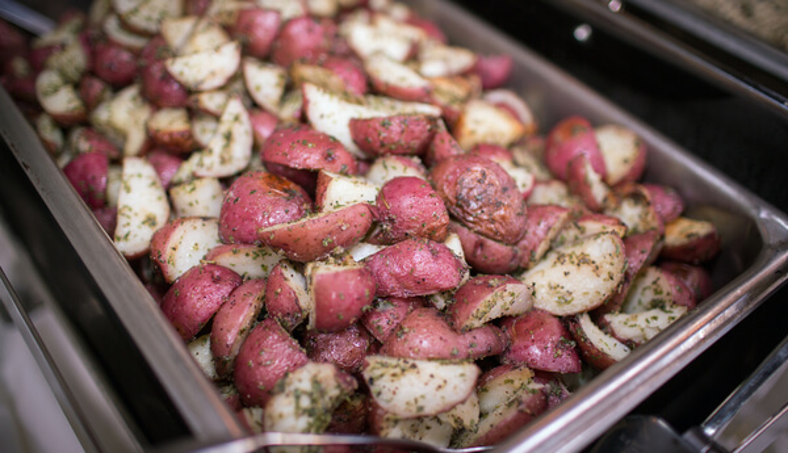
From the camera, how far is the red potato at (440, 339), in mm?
Approx. 294 mm

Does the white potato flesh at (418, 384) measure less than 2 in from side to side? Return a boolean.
True

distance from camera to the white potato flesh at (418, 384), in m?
Approx. 0.28 m

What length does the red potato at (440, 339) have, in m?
Approx. 0.05 m

